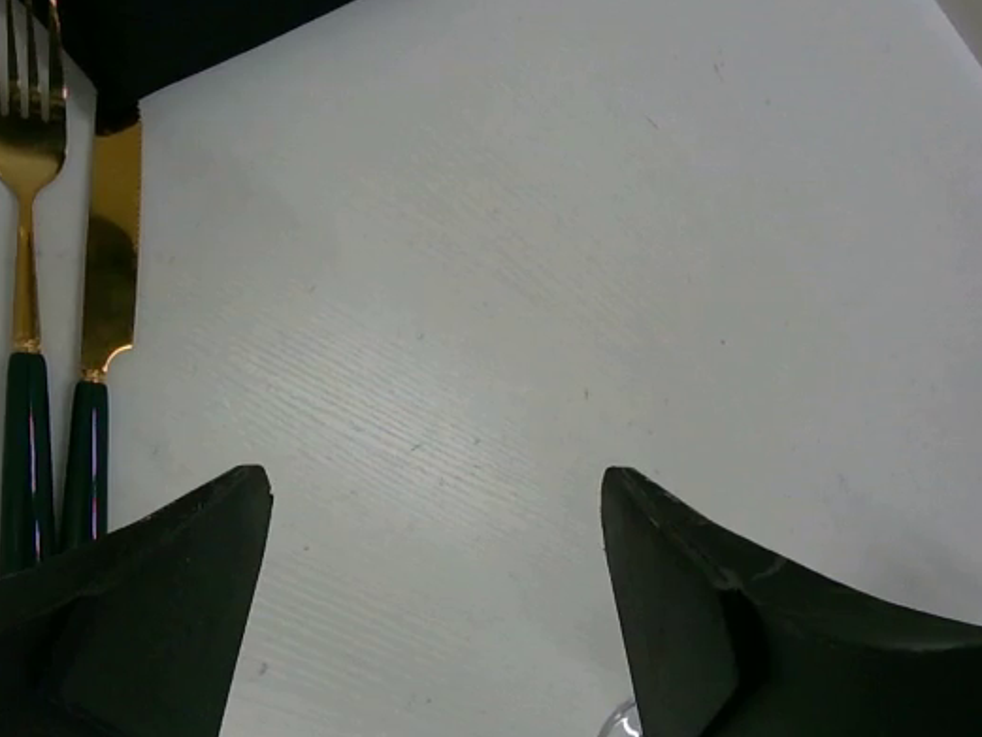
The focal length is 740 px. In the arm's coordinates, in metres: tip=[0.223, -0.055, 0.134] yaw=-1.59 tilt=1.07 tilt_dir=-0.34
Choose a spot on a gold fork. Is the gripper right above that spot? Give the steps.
Gold fork: at (21, 149)
Where the gripper would land: (272, 479)
Error right in the image ≈ -0.082 m
Error up in the image ≈ 0.103 m
Image right, in the arm's axes = (cos(yaw), sin(yaw)) = (cos(-1.59), sin(-1.59)) = (-0.019, -1.000)
Image up, in the arm's axes = (-sin(yaw), cos(yaw)) = (1.000, -0.019)
Move = error right × image right + error up × image up = -0.082 × (-0.019, -1.000) + 0.103 × (1.000, -0.019) = (0.105, 0.080) m
Goal = tip + move = (0.223, -0.055) + (0.105, 0.080) = (0.328, 0.025) m
Length of the move = √(0.105² + 0.080²) = 0.132 m
Lined up (within 0.02 m)? 0.132 ≥ 0.02, so no
